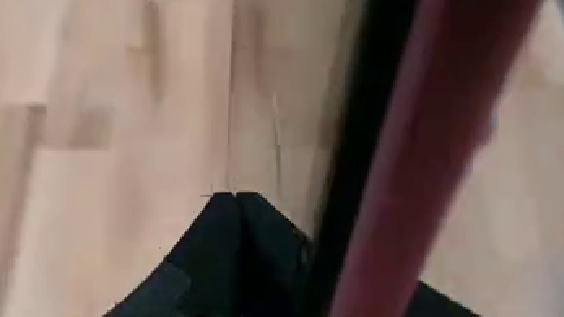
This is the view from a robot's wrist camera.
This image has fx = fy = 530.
Q1. How far apart are the point at (228,5) and the point at (499,122) in real space, point to point?
A1. The point at (228,5) and the point at (499,122) are 19.9 centimetres apart.

Q2. Depth ordering question: the point at (499,122) in front of the point at (44,127) relative to the camera? Write 1 for yes and 0 for no.
A2. 0

Q3. Am I right that the point at (101,168) is closer to the camera than the point at (228,5), or not? Write 1 for yes and 0 for no.
A3. 1

Q4. Please report the distance between the lens and the point at (517,314).
A4. From the viewpoint of this photo, the point at (517,314) is 29.8 centimetres away.

Q5. Find the distance between the point at (4,60) and the camera.
A5. The point at (4,60) has a depth from the camera of 32.6 centimetres.

Q6. Please report the distance between the lens and the point at (454,265).
A6. In camera coordinates, the point at (454,265) has a depth of 30.6 centimetres.

